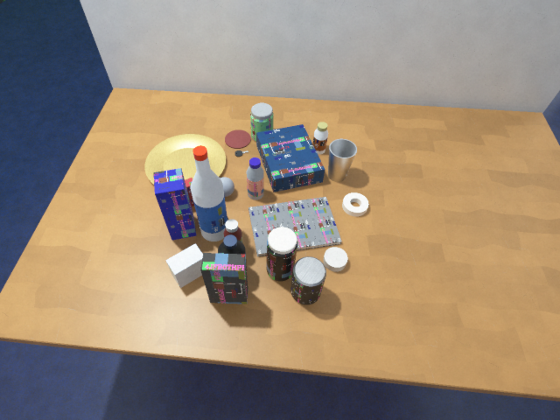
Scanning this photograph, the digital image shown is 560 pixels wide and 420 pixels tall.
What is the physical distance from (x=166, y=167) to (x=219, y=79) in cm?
41.4

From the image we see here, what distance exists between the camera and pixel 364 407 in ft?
5.103

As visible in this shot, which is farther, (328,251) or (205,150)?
(328,251)

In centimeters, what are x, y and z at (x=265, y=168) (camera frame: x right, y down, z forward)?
(-4.5, -12.7, 114.9)

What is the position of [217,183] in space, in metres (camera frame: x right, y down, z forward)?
(-0.144, -0.061, 0.852)

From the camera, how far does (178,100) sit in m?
1.352

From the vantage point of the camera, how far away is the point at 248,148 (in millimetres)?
1214

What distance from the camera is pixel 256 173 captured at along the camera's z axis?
1.006 metres

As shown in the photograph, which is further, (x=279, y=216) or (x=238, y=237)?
(x=279, y=216)

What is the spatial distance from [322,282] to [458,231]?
0.463m

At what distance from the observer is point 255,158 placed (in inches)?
39.36

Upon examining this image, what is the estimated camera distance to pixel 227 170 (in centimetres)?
115.4

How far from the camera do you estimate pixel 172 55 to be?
1278mm

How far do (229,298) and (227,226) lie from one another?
0.170 metres

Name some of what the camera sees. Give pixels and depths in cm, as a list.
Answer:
- jar (281,253): 82.6 cm
- bottle (208,198): 85.0 cm
- cap (335,259): 95.4 cm
- box (174,203): 87.9 cm

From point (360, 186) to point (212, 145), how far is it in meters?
0.482

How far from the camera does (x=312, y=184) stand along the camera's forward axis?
44.47 inches

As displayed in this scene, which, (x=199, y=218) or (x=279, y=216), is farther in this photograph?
(x=279, y=216)
